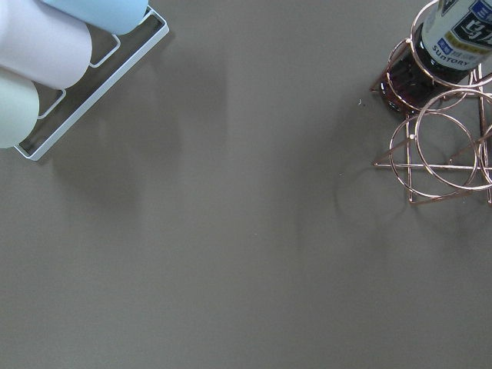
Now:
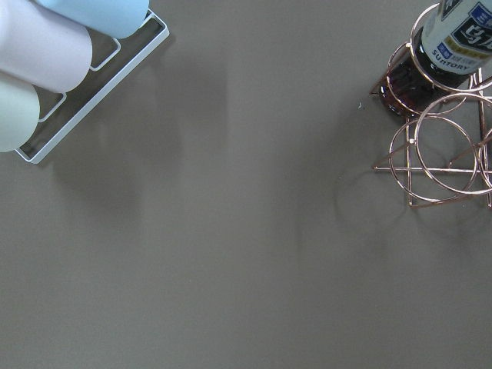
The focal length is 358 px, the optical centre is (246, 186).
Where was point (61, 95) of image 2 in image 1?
[60, 92]
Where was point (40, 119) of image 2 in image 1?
[39, 116]
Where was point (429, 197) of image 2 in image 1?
[429, 193]
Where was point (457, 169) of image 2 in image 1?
[457, 166]
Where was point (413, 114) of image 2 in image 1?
[413, 110]
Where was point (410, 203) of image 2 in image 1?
[411, 199]
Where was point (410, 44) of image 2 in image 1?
[410, 40]
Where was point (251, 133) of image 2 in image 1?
[251, 130]
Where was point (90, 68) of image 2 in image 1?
[89, 65]
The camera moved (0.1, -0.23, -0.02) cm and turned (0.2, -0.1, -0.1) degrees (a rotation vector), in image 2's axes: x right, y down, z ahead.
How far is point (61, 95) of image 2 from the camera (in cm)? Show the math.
Match in image 1: (60, 92)
Lens distortion: small
Without the rotation = (60, 92) rotated by (-0.2, 0.1, 0.1) degrees = (61, 93)
Shift in y = 93 - 95 = -2 px, too small to triangulate
Estimated depth ~ 42.4 cm
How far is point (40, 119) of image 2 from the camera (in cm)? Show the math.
Match in image 1: (39, 116)
Lens distortion: small
Without the rotation = (39, 116) rotated by (-0.2, 0.1, 0.1) degrees = (40, 117)
Shift in y = 117 - 119 = -2 px, too small to triangulate
Estimated depth ~ 41.2 cm
